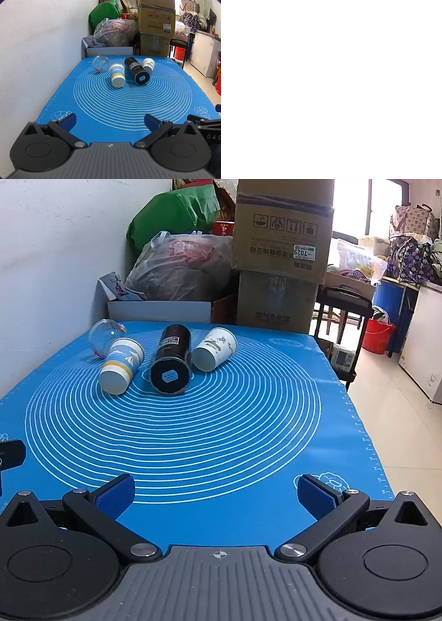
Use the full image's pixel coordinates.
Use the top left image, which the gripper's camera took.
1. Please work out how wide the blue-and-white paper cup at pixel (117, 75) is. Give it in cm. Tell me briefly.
roughly 5.4 cm
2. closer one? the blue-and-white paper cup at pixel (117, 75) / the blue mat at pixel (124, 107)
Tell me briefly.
The blue mat, I think.
